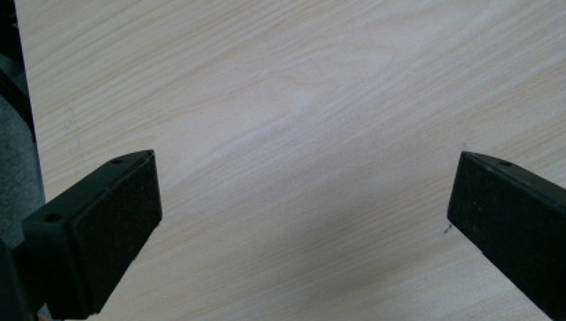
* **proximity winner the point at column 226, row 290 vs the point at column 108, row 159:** point at column 226, row 290
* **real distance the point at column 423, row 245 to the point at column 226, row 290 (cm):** 10
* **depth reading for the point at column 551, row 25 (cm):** 15
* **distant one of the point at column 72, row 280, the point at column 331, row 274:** point at column 331, row 274
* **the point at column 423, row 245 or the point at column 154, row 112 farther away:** point at column 154, row 112
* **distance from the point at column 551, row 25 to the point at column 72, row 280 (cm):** 22
